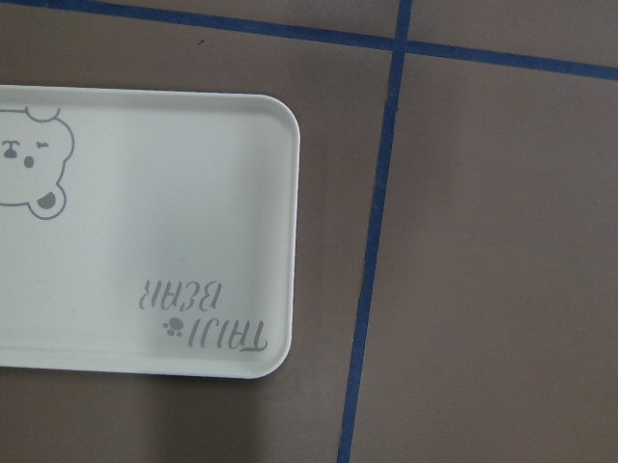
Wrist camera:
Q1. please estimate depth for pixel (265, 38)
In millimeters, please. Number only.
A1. 359

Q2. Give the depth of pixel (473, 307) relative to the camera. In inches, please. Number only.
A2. 14.2

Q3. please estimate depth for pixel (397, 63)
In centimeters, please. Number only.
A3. 35.9

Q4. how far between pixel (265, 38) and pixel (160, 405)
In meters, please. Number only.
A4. 0.310

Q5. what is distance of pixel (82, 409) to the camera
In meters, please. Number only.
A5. 0.364

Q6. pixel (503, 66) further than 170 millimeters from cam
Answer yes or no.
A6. yes

